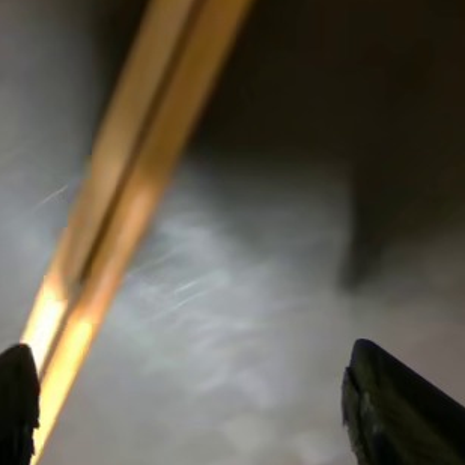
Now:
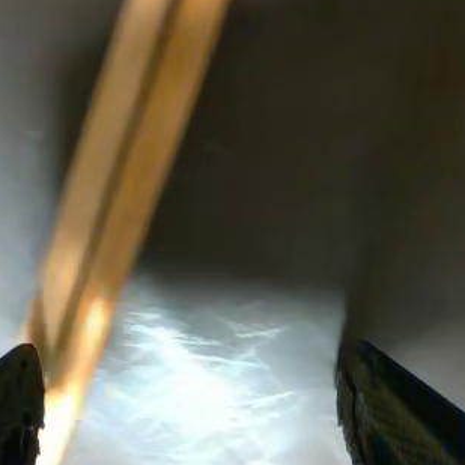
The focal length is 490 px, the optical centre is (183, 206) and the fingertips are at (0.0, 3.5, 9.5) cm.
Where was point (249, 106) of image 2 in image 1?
[298, 17]
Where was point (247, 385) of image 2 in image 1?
[266, 288]
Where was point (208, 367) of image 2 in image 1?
[234, 269]
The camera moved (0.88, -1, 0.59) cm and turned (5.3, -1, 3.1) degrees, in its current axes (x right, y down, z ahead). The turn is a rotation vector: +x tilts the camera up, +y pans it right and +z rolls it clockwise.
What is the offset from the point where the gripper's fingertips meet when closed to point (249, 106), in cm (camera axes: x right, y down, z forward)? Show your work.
Match in image 1: (298, 17)
Lens distortion: small
Corrected for the turn = (298, 17) rotated by (-5.3, 1, -3.1) degrees = (294, 61)
Parallax in x = 294 − 249 = 45 px
Pixels from centre = 294 − 183 = 111 px
Depth = (focal length × move right − pixels from centre × move ahead) / parallax = (490 × 0.88 − 111 × 0.59) / 45 = (431.2 − 65.49) / 45 = 365.71 / 45 = 8.1 cm
Right of the camera = (x − centre x) × depth / focal length = (249 − 183) × 8.1 / 490 = 1.1 cm
Down from the camera = (y − centre y) × depth / focal length = (106 − 206) × 8.1 / 490 = -1.7 cm
Offset = (right, down, depth) − fingertips = (1.1, -1.7, 8.1) − (0.0, 3.5, 9.5) = (1.1, -5.2, -1.4) cm
Between the fingers? no
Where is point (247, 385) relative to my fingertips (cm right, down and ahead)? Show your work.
Match in image 1: (266, 288)
Lens distortion: small
Corrected for the turn = (266, 288) rotated by (-5.3, 1, -3.1) degrees = (282, 331)
Parallax in y = 331 − 385 = -54 px
Pixels from centre = 331 − 206 = 125 px
Depth = (focal length × move down − pixels from centre × move ahead) / parallax = (490 × (-1) − 125 × 0.59) / (-54) = (-490 − 73.75) / (-54) = -563.75 / (-54) = 10.4 cm
Right of the camera = (x − centre x) × depth / focal length = (247 − 183) × 10.4 / 490 = 1.4 cm
Down from the camera = (y − centre y) × depth / focal length = (385 − 206) × 10.4 / 490 = 3.8 cm
Offset = (right, down, depth) − fingertips = (1.4, 3.8, 10.4) − (0.0, 3.5, 9.5) = (1.4, 0.3, 0.9) cm
Between the fingers? maybe
